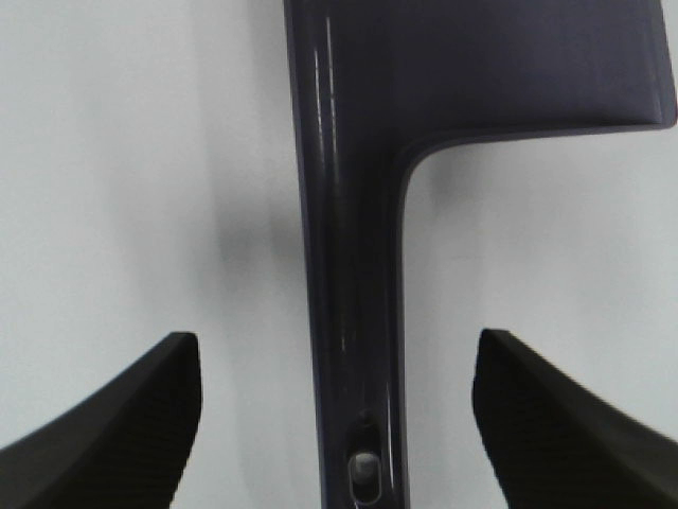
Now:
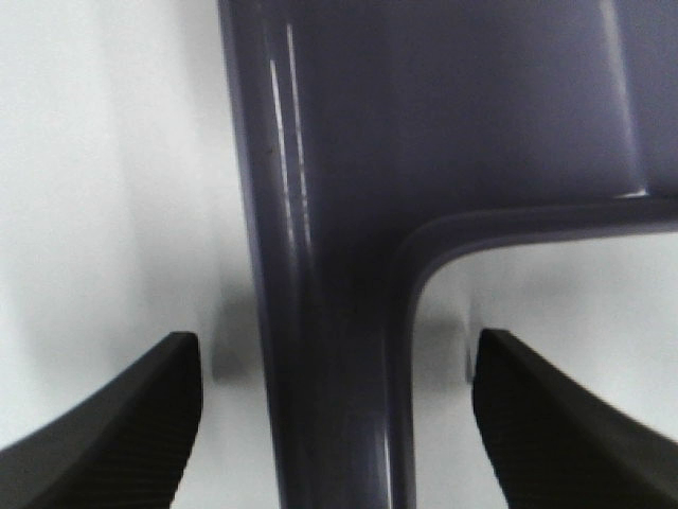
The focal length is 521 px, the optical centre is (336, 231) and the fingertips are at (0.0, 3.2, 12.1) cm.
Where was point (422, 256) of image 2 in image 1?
[411, 154]
